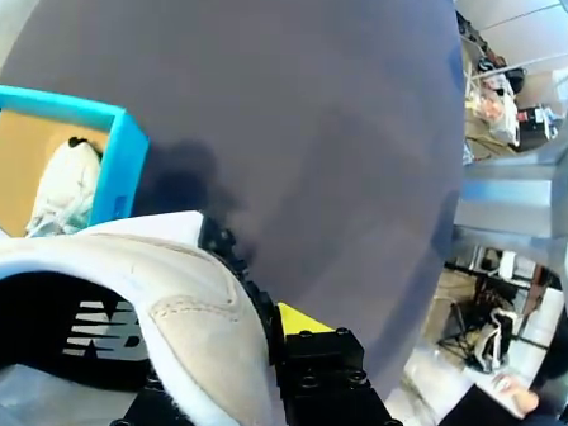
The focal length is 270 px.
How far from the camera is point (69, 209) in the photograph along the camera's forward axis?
0.22 metres

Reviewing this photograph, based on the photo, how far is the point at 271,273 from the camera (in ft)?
1.31

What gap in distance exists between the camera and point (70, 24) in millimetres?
245

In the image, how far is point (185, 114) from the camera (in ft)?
1.10

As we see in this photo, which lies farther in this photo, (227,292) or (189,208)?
(189,208)

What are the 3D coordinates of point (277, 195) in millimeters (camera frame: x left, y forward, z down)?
(10, 391, -25)

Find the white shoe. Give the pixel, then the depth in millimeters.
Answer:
(198, 325), 69 millimeters

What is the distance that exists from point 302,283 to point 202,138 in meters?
0.27

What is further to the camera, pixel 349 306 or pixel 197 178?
pixel 349 306

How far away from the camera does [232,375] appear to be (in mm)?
65

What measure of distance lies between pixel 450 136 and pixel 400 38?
9.87 inches

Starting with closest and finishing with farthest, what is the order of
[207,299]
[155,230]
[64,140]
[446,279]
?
1. [207,299]
2. [155,230]
3. [64,140]
4. [446,279]

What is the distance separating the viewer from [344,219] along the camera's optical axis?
43.5 centimetres

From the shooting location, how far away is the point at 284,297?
41.0cm

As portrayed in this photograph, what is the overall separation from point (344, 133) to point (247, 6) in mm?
272

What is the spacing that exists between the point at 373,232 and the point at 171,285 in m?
0.43

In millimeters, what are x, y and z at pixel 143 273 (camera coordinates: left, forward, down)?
(44, 75, 20)

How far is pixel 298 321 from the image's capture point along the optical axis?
0.11m
